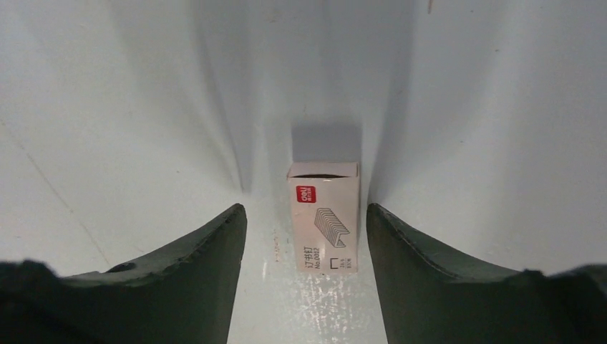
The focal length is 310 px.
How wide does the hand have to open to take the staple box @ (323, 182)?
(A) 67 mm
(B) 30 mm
B

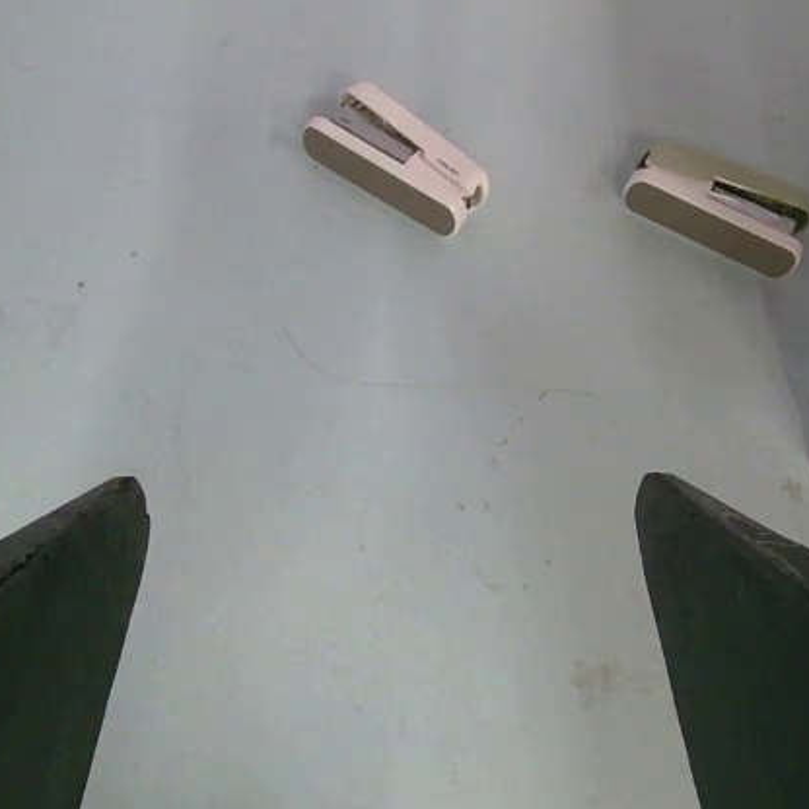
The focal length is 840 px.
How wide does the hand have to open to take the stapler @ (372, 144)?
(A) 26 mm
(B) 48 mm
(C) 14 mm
B

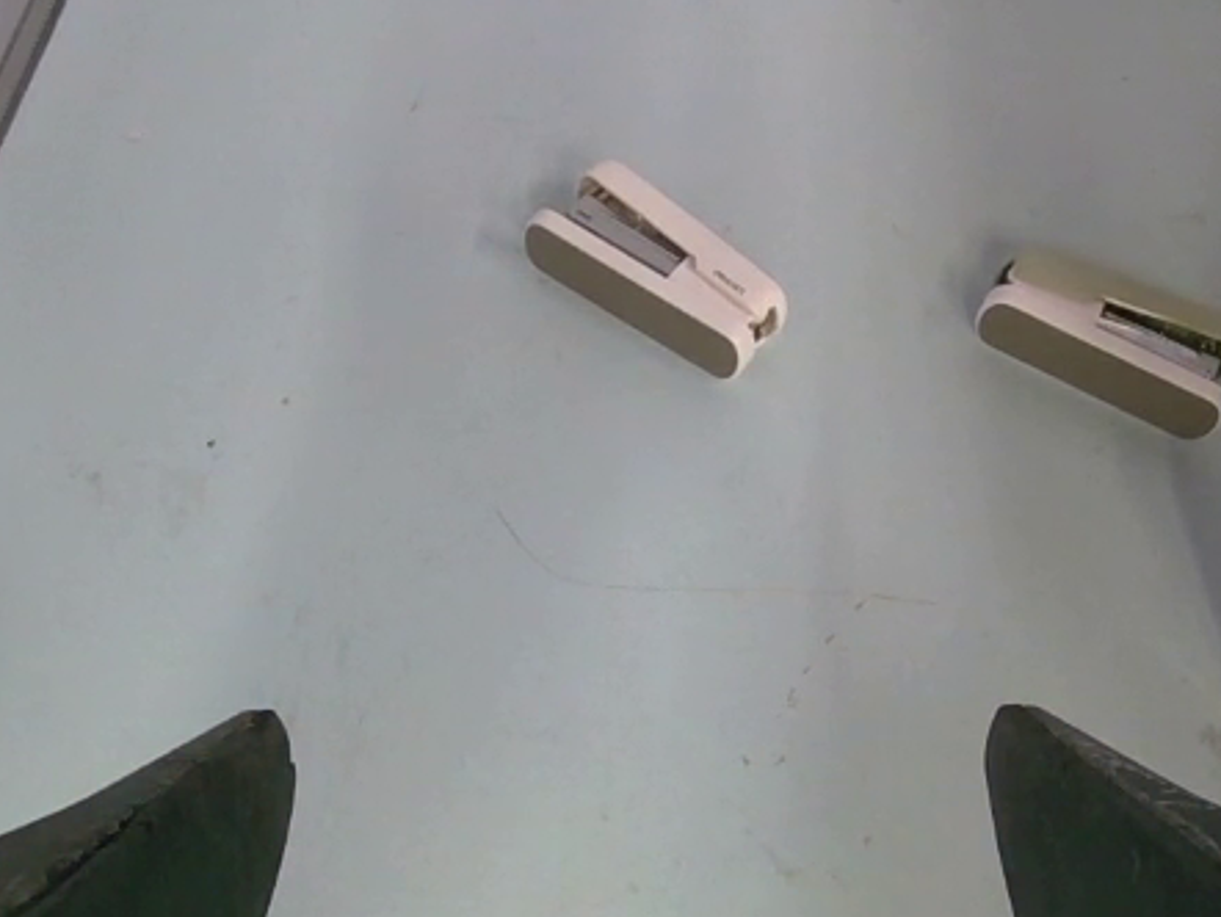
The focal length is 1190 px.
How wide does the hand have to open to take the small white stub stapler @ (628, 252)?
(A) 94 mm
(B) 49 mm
B

